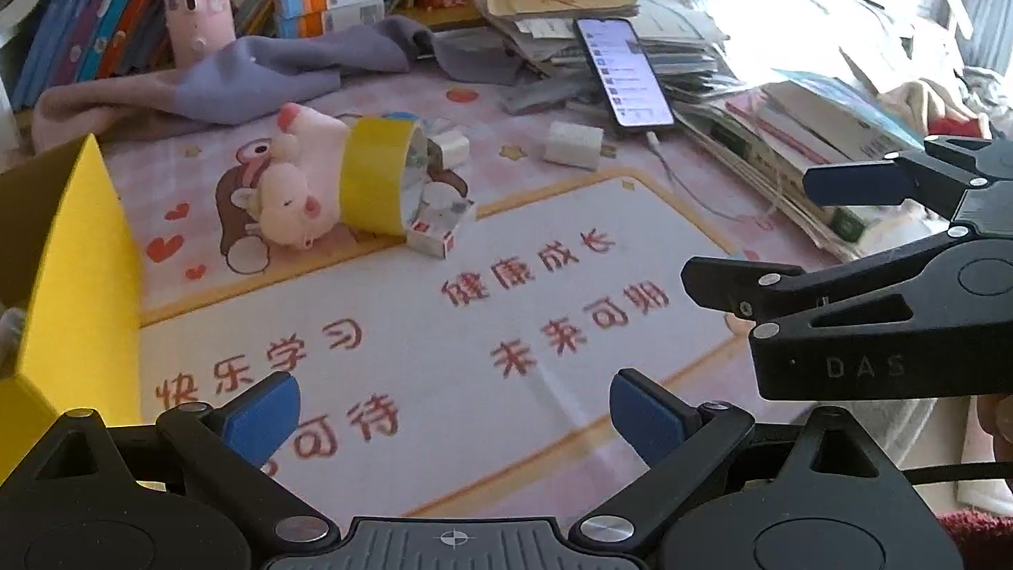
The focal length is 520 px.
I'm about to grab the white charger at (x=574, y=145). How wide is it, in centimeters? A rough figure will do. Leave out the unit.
5

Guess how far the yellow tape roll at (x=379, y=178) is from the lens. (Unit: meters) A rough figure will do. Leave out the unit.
0.34

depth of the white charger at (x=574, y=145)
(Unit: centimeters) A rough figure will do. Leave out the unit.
45

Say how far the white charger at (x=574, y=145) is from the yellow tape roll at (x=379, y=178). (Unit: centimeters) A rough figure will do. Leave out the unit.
20

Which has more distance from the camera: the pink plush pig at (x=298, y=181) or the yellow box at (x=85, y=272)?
pink plush pig

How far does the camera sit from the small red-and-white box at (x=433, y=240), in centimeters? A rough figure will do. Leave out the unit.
36

